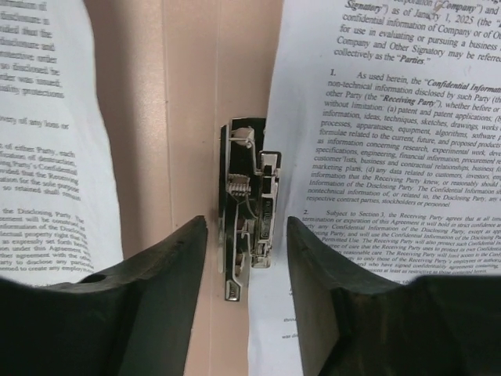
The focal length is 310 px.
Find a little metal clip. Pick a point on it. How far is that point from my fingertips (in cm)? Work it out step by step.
Where the fingertips would meet: at (245, 224), depth ≈ 14.9 cm
Little metal clip: at (249, 170), depth ≈ 14.9 cm
Ahead = object depth − fingertip depth = 14.9 − 14.9 = 0.0 cm
Right of the fingertips ≈ 0.2 cm
Down from the fingertips ≈ -2.6 cm
Straight-line distance = √(ahead² + right² + down²) = √(0.0² + 0.2² + (-2.6)²) = 2.6 cm
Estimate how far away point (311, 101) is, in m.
0.138
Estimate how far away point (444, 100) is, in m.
0.142
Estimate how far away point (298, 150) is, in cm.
14.7
